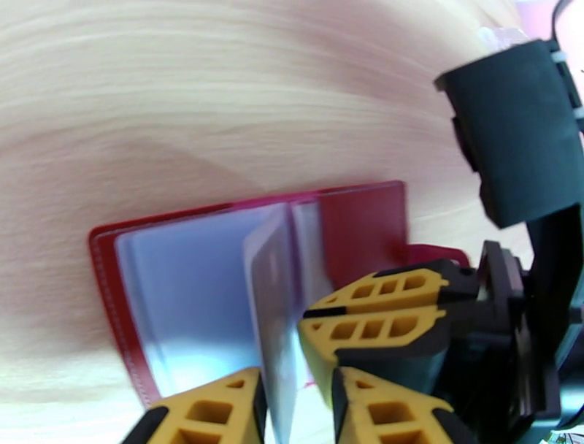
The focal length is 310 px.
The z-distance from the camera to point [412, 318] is 9.8 cm.
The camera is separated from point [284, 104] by 12.8 cm.
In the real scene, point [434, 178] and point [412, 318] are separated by 12.7 cm, point to point.
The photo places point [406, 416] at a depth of 6.4 cm.
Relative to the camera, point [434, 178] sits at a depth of 19.3 cm.
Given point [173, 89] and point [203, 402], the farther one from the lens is point [173, 89].
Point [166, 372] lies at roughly 11.0 cm from the camera.
